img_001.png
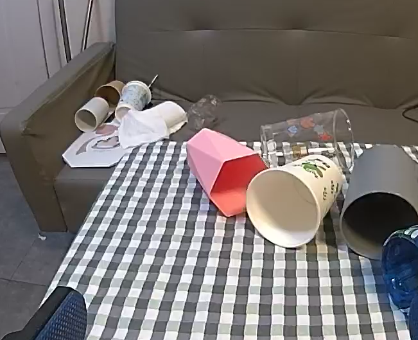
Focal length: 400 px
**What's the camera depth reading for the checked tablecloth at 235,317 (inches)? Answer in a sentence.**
I'd estimate 10.9 inches.

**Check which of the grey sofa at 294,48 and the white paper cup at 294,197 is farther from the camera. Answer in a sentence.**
The grey sofa, it's more distant.

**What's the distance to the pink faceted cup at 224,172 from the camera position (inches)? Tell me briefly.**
Maybe 14.3 inches.

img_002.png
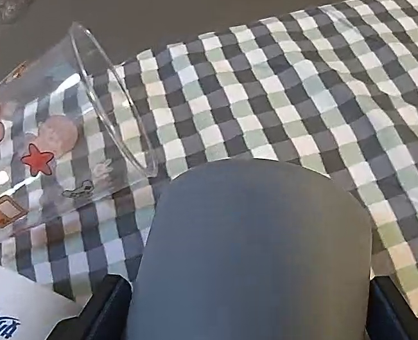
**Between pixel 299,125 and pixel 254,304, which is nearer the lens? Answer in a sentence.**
That would be pixel 254,304.

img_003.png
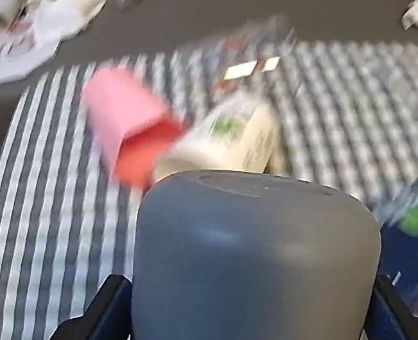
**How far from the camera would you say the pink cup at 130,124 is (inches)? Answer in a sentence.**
I'd say 10.6 inches.

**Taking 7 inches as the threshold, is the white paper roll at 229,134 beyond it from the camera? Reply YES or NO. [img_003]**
YES

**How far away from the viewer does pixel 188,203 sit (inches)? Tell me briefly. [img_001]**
Around 16.1 inches.

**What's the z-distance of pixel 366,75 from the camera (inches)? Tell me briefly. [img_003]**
Maybe 14.5 inches.

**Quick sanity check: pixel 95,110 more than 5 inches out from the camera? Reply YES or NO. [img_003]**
YES

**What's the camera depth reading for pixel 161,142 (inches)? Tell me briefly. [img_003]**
About 11.1 inches.

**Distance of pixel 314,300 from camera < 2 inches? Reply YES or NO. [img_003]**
NO

